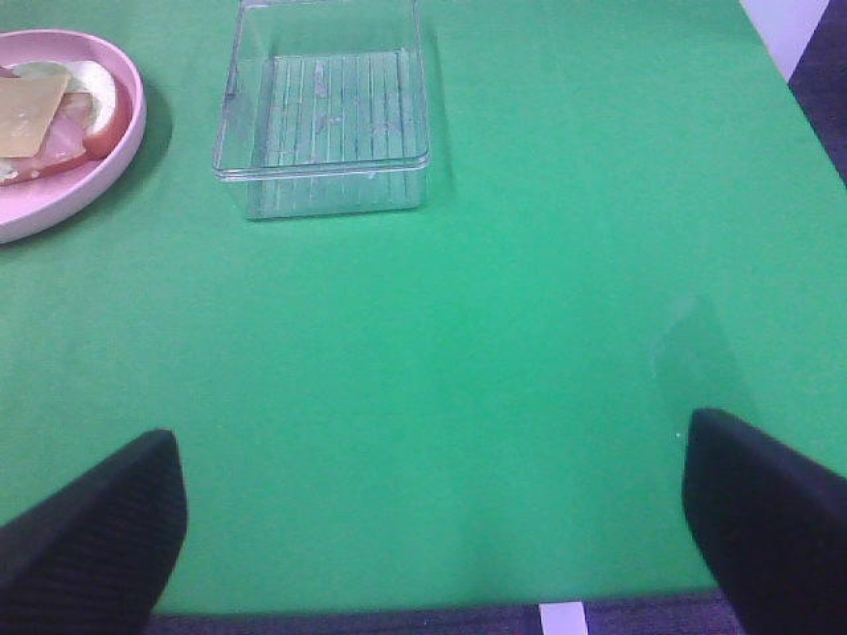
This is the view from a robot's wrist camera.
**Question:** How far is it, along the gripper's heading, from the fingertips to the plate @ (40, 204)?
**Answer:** Measured along the approach axis, the fingertips are short of the plate @ (40, 204) by 33.4 centimetres.

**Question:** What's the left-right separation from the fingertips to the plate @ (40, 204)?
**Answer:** For the fingers to line up with the plate @ (40, 204), the hand should shift 24.4 centimetres to the left.

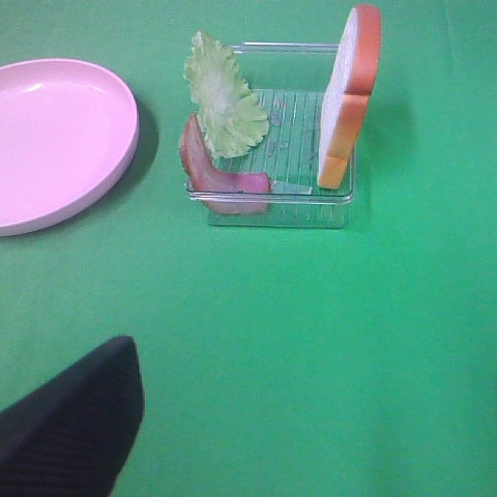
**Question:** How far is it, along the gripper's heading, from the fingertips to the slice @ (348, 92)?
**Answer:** Measured along the approach axis, the fingertips are short of the slice @ (348, 92) by 25.9 centimetres.

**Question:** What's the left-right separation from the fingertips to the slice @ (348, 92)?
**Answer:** For the fingers to line up with the slice @ (348, 92), the hand should shift 2.3 centimetres to the right.

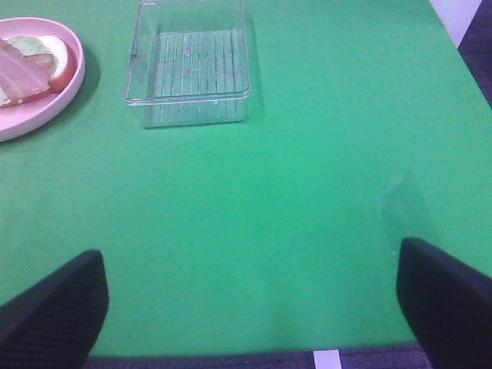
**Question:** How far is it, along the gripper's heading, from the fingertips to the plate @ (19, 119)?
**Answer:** Measured along the approach axis, the fingertips are short of the plate @ (19, 119) by 33.3 centimetres.

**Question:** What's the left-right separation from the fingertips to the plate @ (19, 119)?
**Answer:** For the fingers to line up with the plate @ (19, 119), the hand should shift 24.8 centimetres to the left.

